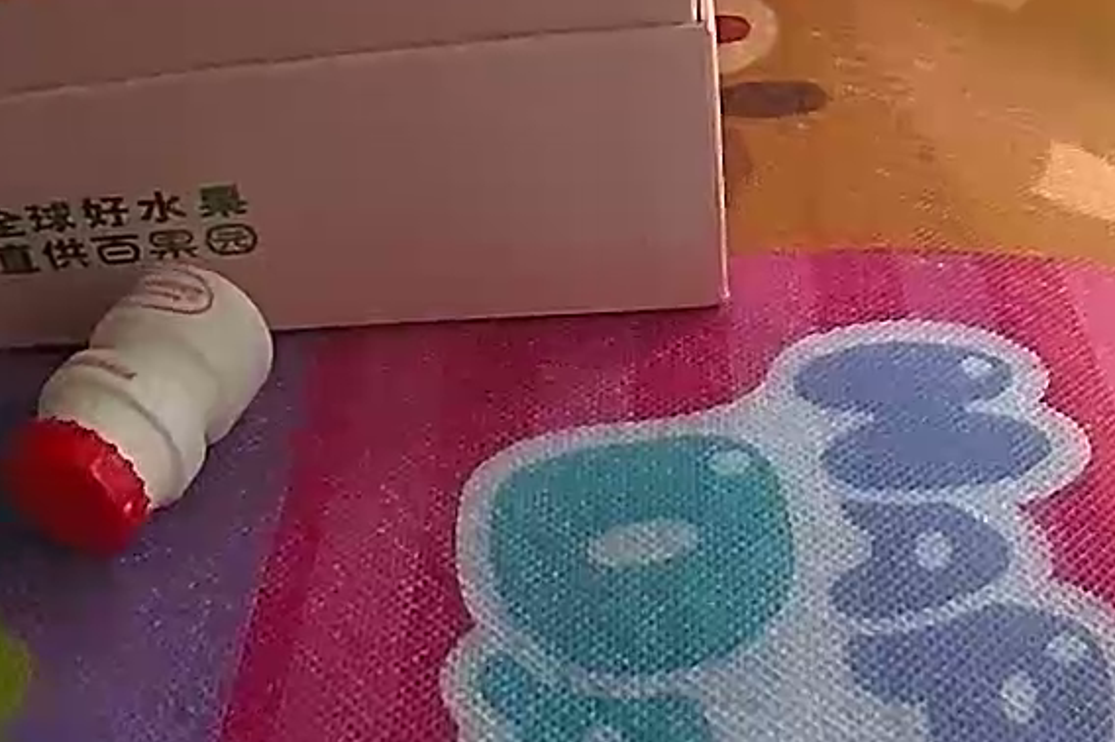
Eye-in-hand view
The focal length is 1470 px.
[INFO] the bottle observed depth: 20.5 centimetres
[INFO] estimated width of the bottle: 2.5 centimetres
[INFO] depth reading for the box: 22.5 centimetres
